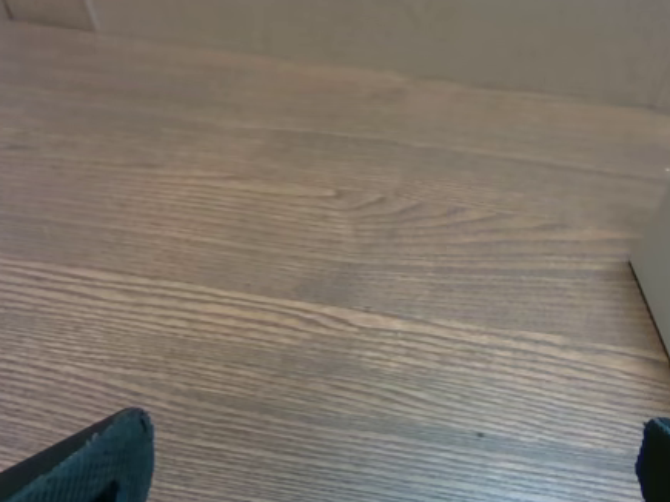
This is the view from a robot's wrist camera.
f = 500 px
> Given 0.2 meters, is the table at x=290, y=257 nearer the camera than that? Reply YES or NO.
NO
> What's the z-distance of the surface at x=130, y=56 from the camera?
0.60 meters
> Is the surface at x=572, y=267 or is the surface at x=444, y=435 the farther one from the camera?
the surface at x=572, y=267
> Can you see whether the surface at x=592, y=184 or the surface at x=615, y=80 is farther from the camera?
the surface at x=615, y=80
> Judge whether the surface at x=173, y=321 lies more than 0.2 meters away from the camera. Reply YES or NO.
YES
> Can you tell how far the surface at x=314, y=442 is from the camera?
0.25 meters
